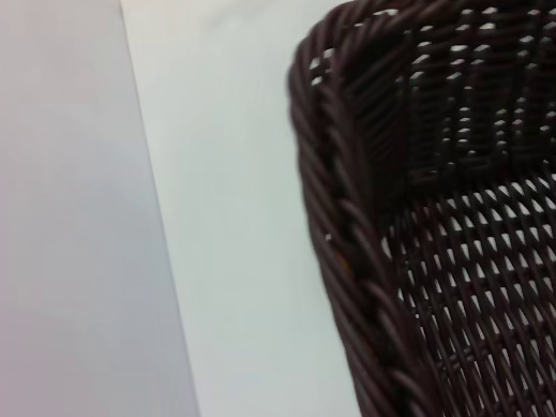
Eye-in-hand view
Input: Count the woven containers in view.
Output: One
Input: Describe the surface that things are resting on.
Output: It is a plain, smooth white surface with a straight edge.
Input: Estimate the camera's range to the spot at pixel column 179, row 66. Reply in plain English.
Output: The spot at pixel column 179, row 66 sits 53.1 centimetres from the camera.
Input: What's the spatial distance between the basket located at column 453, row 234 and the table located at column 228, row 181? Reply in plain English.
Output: In the real scene, the basket located at column 453, row 234 and the table located at column 228, row 181 are separated by 16.2 centimetres, point to point.
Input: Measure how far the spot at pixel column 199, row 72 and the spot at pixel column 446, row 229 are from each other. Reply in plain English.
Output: As the crow flies, the spot at pixel column 199, row 72 to the spot at pixel column 446, row 229 is 23.3 centimetres.
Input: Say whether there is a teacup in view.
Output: No
